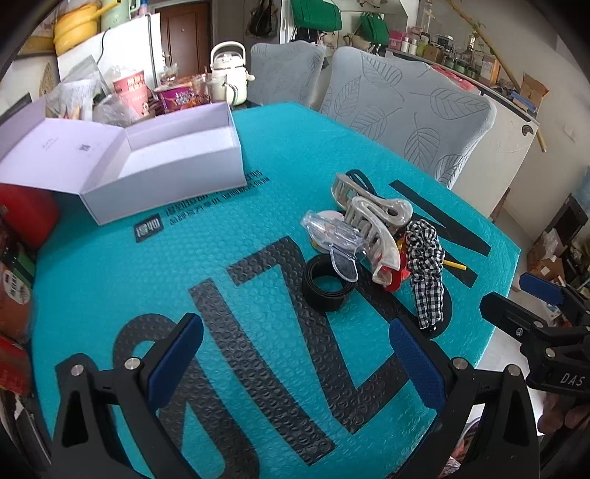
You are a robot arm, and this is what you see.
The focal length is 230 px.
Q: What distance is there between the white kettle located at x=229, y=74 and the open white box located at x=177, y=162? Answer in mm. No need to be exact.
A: 417 mm
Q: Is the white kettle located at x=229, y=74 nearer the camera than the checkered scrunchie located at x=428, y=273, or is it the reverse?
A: the checkered scrunchie
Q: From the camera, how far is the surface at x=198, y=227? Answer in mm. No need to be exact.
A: 229 mm
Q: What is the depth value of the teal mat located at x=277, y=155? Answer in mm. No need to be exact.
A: 325 mm
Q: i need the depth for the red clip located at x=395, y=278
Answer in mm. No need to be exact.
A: 181 mm
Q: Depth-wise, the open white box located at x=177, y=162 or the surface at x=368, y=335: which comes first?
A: the surface at x=368, y=335
